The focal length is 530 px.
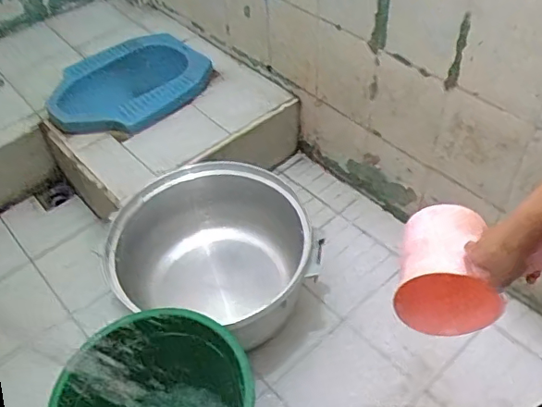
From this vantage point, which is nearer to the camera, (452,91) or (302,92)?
(452,91)

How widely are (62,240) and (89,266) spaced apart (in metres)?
0.174

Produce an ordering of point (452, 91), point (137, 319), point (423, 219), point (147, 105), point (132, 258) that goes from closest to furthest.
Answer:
point (423, 219) → point (137, 319) → point (452, 91) → point (132, 258) → point (147, 105)

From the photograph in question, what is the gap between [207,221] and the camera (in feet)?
4.735

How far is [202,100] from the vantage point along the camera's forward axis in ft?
5.287

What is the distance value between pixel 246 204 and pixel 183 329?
51.1cm

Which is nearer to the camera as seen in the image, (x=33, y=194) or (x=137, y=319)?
(x=137, y=319)

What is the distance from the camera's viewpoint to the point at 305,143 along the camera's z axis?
5.706 ft

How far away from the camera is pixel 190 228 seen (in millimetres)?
1425

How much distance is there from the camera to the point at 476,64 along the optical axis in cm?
108.6

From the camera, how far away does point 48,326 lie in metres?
1.421

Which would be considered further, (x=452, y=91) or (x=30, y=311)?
(x=30, y=311)

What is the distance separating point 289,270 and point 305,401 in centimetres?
41.4

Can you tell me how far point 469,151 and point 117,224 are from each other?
87.0 cm

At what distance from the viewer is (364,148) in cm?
151.6

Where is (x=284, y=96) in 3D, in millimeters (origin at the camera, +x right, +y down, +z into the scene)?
(42, -331, 1647)

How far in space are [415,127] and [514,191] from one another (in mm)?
282

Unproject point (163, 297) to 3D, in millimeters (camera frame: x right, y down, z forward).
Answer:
(-284, 247, 1400)

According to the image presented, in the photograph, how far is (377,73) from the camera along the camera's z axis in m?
1.322

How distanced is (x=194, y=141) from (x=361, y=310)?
72.3cm

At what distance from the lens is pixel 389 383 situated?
1243 mm

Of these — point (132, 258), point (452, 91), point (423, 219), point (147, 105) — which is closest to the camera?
point (423, 219)

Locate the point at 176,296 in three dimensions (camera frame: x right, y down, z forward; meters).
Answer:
(-0.252, 0.247, 1.411)
